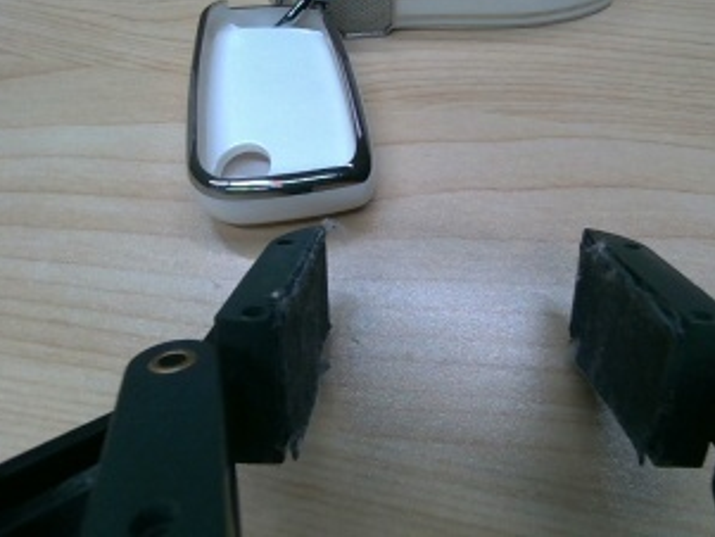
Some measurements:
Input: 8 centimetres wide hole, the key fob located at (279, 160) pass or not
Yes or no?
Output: yes
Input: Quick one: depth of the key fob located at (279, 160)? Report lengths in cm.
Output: 11.5 centimetres
